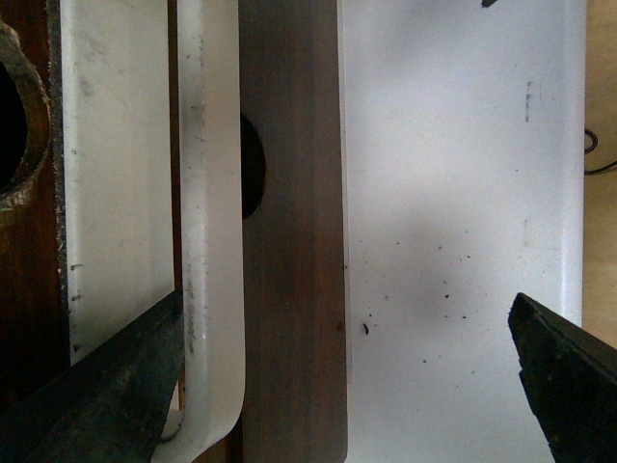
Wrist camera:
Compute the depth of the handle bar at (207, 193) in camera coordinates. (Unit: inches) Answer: Its depth is about 3.0 in.
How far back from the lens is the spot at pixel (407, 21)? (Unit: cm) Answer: The camera is 21.8 cm from the spot at pixel (407, 21).
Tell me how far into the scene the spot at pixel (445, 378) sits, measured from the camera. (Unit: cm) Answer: Estimated at 21.4 cm.
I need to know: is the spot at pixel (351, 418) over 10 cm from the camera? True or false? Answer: True
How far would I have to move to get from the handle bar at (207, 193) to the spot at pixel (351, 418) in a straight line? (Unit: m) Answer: About 0.209 m.
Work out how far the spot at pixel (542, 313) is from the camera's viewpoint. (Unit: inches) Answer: Maybe 3.5 in.
